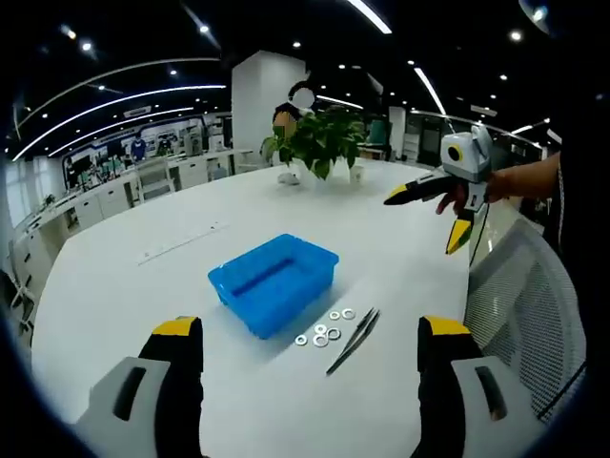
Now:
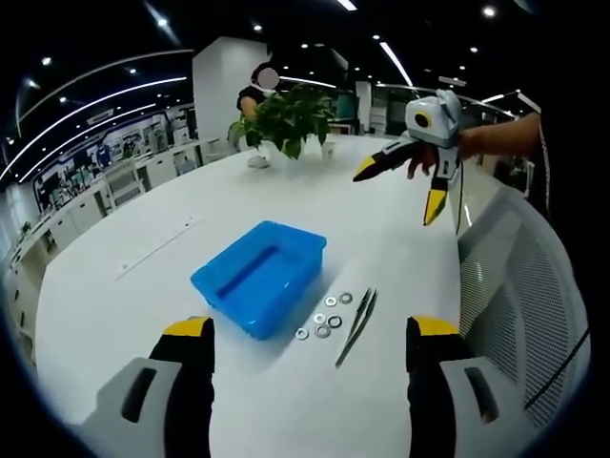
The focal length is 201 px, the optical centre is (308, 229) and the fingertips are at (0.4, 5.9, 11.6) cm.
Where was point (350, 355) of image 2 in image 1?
[342, 366]
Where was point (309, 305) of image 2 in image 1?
[313, 316]
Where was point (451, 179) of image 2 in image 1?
[477, 212]
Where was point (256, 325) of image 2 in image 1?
[261, 326]
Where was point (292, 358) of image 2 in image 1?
[288, 361]
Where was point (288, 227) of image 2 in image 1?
[305, 242]
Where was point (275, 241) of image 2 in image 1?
[292, 253]
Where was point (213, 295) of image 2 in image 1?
[229, 293]
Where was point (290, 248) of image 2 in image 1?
[304, 261]
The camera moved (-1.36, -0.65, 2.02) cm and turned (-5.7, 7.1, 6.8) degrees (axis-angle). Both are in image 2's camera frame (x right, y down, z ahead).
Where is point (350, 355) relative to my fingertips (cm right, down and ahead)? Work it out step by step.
Same point in image 1: (342, 366)
Lens distortion: too large to triangulate
Depth by eye: about 18.9 cm
Right of the camera: about 4.6 cm
Down from the camera: about 14.0 cm
From the fingertips = (right, down, depth) - fingertips = (4.6, 14.0, 18.9) - (0.4, 5.9, 11.6) = (4.2, 8.1, 7.3) cm
Between the fingers? no
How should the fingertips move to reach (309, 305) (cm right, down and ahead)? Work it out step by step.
Same point in image 1: (313, 316)
Lens distortion: too large to triangulate
Depth by eye: about 25.2 cm
Right of the camera: about 0.1 cm
Down from the camera: about 10.0 cm
From the fingertips = (right, down, depth) - fingertips = (0.1, 10.0, 25.2) - (0.4, 5.9, 11.6) = (-0.3, 4.1, 13.6) cm
Between the fingers? no
